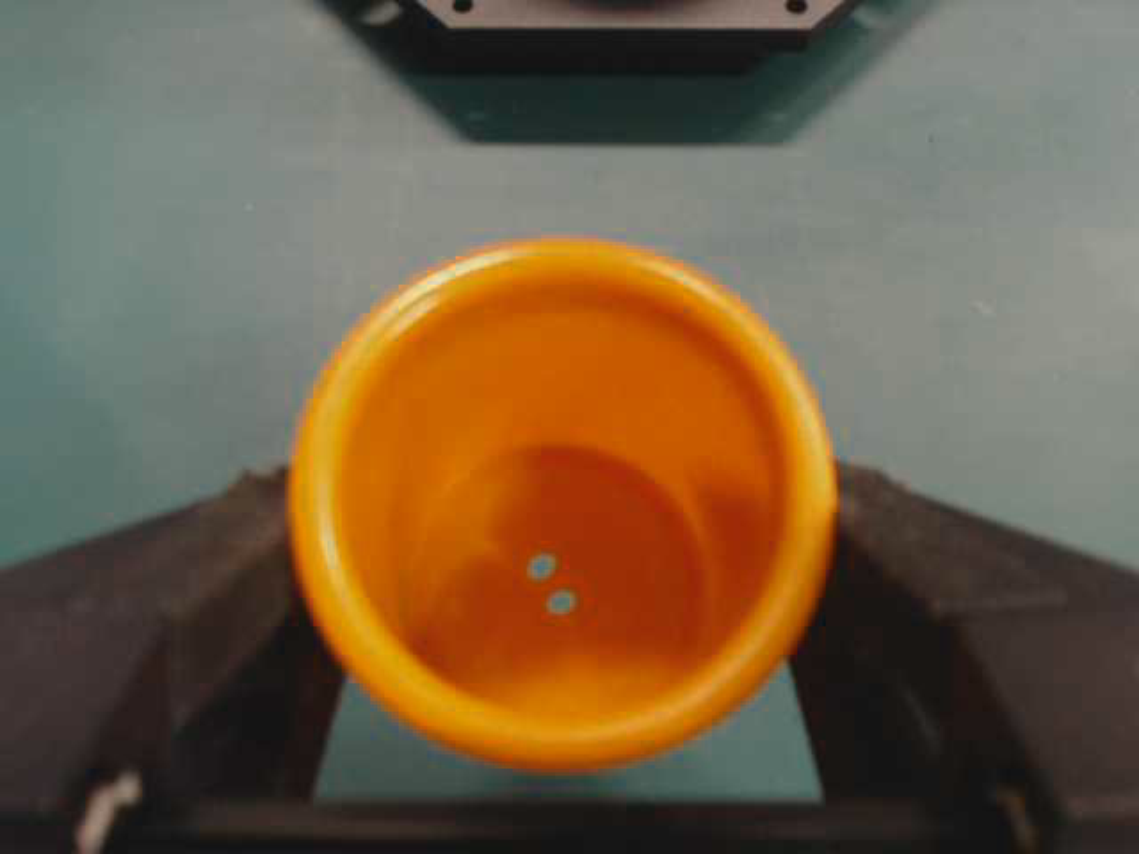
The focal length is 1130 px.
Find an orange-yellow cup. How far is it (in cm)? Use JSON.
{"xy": [563, 470], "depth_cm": 15.6}
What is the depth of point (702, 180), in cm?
24.5
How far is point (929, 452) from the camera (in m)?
0.22
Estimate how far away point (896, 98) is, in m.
0.25
